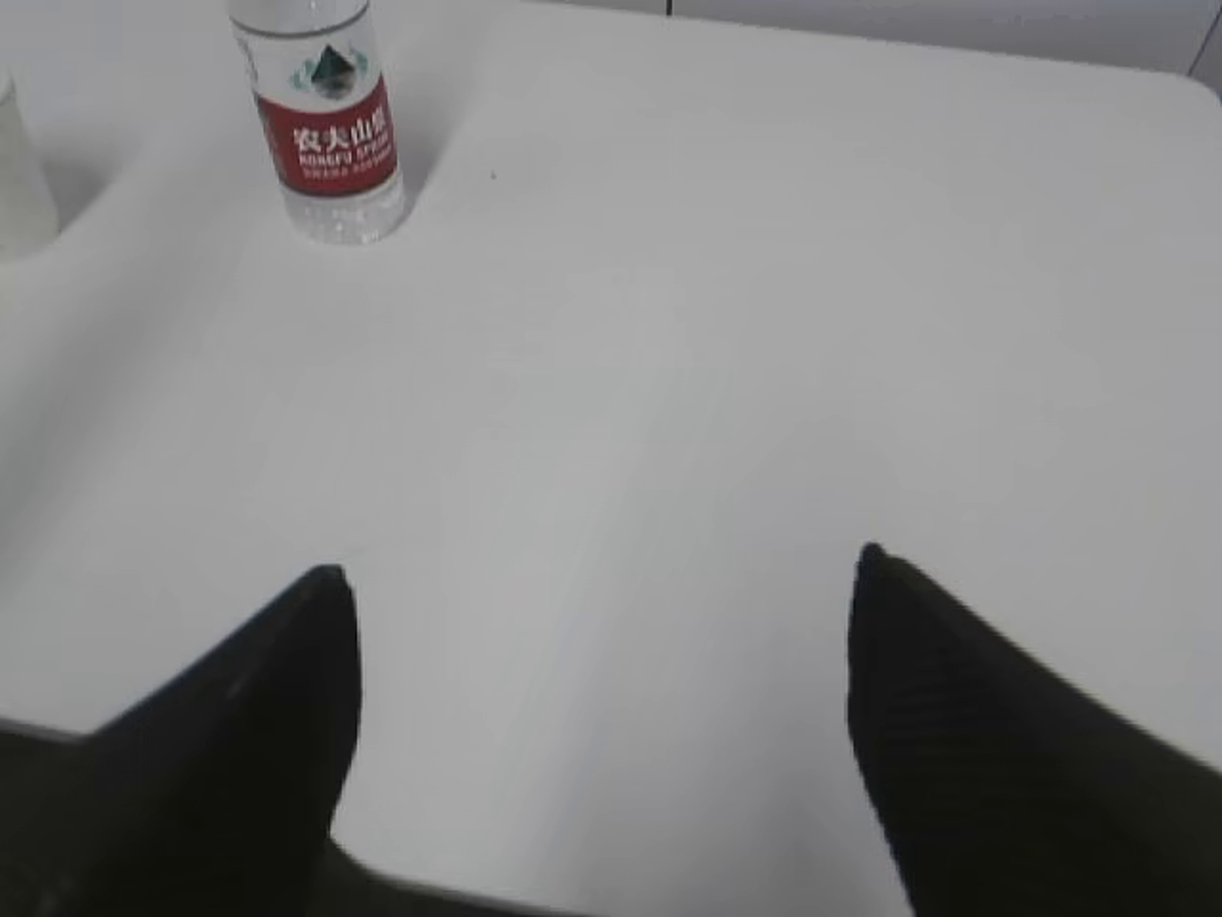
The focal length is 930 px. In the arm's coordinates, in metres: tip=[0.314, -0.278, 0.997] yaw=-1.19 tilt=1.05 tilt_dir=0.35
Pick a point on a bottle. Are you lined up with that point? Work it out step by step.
Bottle: pixel (312, 52)
Going straight down, the gripper lands at: (557, 910)
Offset right in the image ≈ -0.115 m
Offset up in the image ≈ 0.326 m
Image right, in the arm's axes = (cos(yaw), sin(yaw)) = (cos(-1.19), sin(-1.19)) = (0.372, -0.928)
Image up, in the arm's axes = (-sin(yaw), cos(yaw)) = (0.928, 0.372)
Move = offset right * image right + offset up * image up = -0.115 * (0.372, -0.928) + 0.326 * (0.928, 0.372) = (0.260, 0.228) m
Target = tip + move = (0.314, -0.278) + (0.260, 0.228) = (0.574, -0.050) m
Length of the move = sqrt(0.260^2 + 0.228^2) = 0.346 m
Lined up (within 0.02 m)? 0.346 >= 0.02, so no
